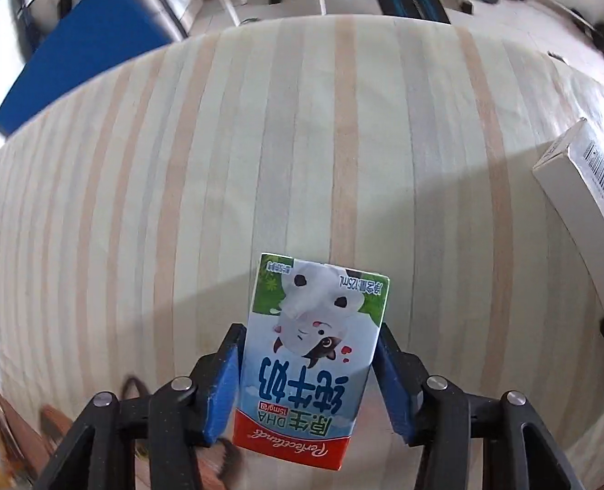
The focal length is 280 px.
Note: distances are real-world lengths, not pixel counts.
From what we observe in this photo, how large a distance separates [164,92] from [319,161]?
188 millimetres

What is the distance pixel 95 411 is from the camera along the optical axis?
5.3cm

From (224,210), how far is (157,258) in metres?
0.072

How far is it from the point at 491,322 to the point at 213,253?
20.7 centimetres

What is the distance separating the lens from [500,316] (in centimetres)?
15.9

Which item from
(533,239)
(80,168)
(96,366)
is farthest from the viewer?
(80,168)

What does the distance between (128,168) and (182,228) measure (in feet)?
0.322

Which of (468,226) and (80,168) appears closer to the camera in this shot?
(468,226)

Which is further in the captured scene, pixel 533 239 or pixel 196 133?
pixel 196 133

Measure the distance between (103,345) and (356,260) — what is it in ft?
0.782

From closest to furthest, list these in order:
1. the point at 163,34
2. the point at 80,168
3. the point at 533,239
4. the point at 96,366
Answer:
1. the point at 533,239
2. the point at 96,366
3. the point at 80,168
4. the point at 163,34

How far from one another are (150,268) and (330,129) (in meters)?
0.180

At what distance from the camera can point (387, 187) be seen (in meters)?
0.185

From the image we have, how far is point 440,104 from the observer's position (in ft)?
0.606

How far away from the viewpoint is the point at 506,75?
0.179m

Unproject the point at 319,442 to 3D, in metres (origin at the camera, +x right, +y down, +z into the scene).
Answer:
(0.006, 0.076, 0.089)

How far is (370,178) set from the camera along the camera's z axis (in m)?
0.187

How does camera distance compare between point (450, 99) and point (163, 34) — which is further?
point (163, 34)

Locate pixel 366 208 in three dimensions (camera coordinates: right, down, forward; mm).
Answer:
(43, -25, 186)

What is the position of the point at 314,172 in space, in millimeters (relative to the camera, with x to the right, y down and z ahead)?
(9, -51, 194)

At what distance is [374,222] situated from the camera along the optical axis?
184mm

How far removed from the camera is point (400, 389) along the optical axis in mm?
72

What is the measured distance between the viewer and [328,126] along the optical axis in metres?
0.197
